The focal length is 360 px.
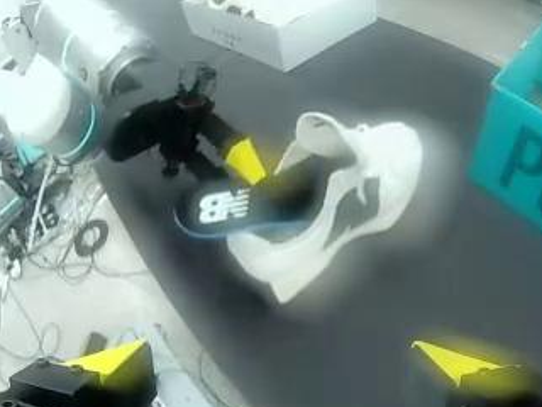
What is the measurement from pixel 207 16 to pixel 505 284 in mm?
783

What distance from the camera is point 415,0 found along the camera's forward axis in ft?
7.776

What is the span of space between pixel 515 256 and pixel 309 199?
269 mm

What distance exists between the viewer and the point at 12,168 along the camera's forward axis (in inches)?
68.87

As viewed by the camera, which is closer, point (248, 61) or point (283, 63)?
point (283, 63)

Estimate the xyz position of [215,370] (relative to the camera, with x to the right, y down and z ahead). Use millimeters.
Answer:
(-176, 517, 1022)

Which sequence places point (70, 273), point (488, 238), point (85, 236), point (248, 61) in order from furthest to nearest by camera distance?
point (85, 236)
point (70, 273)
point (248, 61)
point (488, 238)

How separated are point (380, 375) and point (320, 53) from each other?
0.597 meters

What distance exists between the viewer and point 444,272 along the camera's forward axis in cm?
37.3

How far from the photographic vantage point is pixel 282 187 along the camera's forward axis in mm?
341

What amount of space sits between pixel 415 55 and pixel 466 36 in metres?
1.912

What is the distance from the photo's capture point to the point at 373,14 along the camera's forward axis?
2.342 ft

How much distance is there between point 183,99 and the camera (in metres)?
0.329

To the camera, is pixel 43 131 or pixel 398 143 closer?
pixel 43 131

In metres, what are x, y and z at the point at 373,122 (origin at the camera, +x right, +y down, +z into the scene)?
(0.158, -0.126, 0.532)

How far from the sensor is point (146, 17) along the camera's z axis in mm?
1053

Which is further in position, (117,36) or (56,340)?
(56,340)

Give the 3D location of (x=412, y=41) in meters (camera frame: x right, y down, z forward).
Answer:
(0.293, -0.344, 0.657)

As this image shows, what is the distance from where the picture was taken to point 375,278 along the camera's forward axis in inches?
15.30

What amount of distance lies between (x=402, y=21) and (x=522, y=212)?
230.8cm

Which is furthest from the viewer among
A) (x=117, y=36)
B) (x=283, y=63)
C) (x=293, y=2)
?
(x=293, y=2)

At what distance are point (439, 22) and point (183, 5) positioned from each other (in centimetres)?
209.5

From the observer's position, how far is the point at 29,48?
10.166ft
